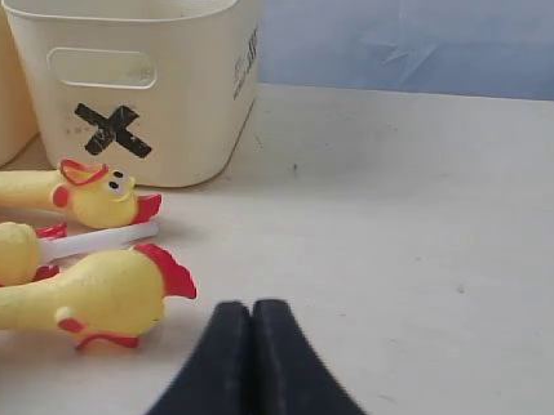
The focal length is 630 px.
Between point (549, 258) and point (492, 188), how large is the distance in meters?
0.09

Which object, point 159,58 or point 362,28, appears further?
point 362,28

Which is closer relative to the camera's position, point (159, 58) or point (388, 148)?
point (159, 58)

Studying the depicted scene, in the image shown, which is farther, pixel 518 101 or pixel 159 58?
pixel 518 101

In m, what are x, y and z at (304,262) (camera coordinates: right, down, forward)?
(0.018, 0.037, 0.434)

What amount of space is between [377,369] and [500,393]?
63mm

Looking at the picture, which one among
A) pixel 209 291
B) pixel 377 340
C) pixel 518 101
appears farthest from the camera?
pixel 518 101

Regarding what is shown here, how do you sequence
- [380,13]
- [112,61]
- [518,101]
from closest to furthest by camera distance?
[112,61]
[518,101]
[380,13]

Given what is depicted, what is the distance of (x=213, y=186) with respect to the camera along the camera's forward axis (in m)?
0.51

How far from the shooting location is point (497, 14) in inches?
28.57

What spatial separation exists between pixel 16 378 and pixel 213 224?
0.566ft

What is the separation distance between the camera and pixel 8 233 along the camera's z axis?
373 mm

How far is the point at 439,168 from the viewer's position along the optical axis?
0.54m

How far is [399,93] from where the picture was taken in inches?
26.20

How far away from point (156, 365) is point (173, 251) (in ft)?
0.33

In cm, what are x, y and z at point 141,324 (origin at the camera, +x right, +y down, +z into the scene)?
(-7.5, 6.5, 35.4)

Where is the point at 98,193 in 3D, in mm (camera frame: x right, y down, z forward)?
(-121, -9, 429)

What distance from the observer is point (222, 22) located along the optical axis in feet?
1.46

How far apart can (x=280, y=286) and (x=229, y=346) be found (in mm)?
317

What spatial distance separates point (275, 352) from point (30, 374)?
30.0cm

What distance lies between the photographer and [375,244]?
45.0cm

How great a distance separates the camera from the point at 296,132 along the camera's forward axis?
593 mm

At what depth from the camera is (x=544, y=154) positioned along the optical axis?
558 mm
